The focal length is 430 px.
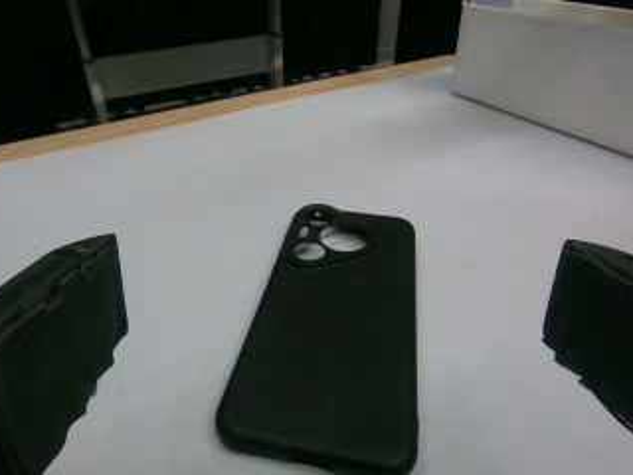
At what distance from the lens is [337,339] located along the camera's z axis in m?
0.196

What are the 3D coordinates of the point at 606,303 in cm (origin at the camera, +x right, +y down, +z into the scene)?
(5.2, 1.2, 7.9)

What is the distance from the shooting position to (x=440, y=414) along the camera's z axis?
17.9 centimetres

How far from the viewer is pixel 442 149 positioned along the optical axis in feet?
1.275

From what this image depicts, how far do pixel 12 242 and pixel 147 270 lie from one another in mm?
98

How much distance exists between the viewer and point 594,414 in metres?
0.182

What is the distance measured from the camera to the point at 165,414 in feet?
0.573

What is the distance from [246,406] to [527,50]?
1.359 ft

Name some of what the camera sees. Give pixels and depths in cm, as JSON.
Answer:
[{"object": "black phone case", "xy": [325, 335], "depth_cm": 19.8}]

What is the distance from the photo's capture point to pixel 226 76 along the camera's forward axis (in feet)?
5.908

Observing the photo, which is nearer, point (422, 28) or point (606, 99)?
point (606, 99)

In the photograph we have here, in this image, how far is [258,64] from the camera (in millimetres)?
1847

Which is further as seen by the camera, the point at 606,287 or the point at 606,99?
the point at 606,99

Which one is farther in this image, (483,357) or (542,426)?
(483,357)

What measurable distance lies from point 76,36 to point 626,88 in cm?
162.2

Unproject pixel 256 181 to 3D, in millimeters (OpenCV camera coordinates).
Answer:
(-47, -44, 333)

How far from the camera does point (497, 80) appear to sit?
45.0cm

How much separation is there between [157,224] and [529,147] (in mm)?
325
